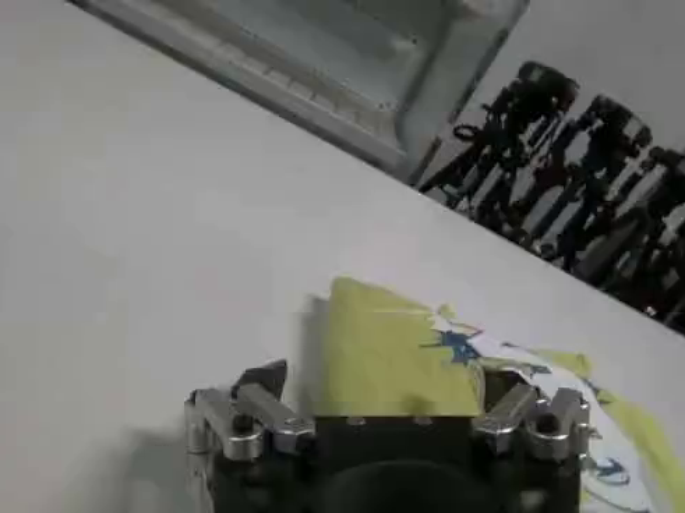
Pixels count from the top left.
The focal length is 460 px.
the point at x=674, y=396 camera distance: 49.1 cm
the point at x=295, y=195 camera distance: 41.2 cm
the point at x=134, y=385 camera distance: 18.4 cm
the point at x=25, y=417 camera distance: 15.4 cm
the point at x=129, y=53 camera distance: 49.4 cm
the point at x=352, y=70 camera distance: 134.5 cm
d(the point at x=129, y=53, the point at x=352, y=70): 94.7 cm
